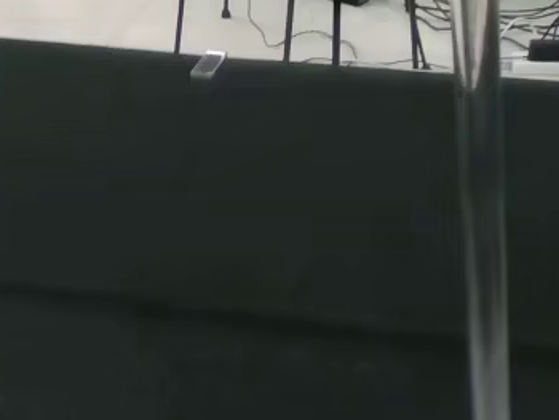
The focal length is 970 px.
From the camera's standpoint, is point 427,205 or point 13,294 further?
point 427,205

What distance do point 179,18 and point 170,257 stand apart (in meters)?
2.361

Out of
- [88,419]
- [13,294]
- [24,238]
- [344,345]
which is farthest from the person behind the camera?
[24,238]

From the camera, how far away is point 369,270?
555 millimetres

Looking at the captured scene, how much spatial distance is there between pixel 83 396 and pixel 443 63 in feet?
7.383

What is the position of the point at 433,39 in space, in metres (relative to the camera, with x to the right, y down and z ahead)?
(0.428, -0.473, 2.735)

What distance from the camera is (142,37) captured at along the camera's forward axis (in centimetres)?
280.5

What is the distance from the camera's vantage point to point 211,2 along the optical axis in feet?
9.933

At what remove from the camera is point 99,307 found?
0.534 metres

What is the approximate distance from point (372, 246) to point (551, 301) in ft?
0.359

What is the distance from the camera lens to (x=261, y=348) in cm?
50.0

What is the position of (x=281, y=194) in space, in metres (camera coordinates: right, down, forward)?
(0.002, -0.010, 0.631)

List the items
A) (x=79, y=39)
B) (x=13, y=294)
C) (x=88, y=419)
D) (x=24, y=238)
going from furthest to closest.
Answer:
1. (x=79, y=39)
2. (x=24, y=238)
3. (x=13, y=294)
4. (x=88, y=419)

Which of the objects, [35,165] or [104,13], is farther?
[104,13]

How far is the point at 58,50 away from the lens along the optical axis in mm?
837

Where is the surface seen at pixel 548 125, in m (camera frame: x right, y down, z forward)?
(0.193, -0.061, 0.700)

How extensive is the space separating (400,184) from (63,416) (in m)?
0.275

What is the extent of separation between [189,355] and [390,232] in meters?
0.158

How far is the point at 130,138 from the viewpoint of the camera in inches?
27.60

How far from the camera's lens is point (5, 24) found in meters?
2.910

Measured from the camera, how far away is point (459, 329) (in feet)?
1.664

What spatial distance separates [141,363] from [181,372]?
2.2 centimetres

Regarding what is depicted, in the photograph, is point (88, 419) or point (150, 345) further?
point (150, 345)
